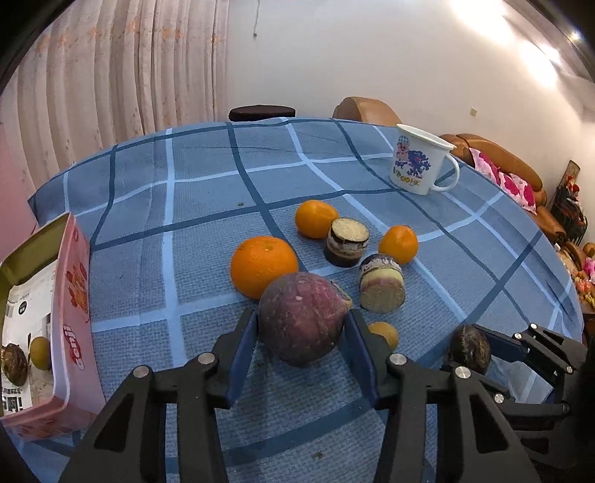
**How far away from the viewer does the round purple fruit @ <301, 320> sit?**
Roughly 10.5 cm

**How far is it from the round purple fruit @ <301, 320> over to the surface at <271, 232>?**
Roughly 12.7 cm

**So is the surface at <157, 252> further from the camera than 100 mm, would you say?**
Yes

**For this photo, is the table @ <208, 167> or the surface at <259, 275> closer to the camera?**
The surface at <259, 275>

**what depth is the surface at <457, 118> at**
Roughly 186.6 cm

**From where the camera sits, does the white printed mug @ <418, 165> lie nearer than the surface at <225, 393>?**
No

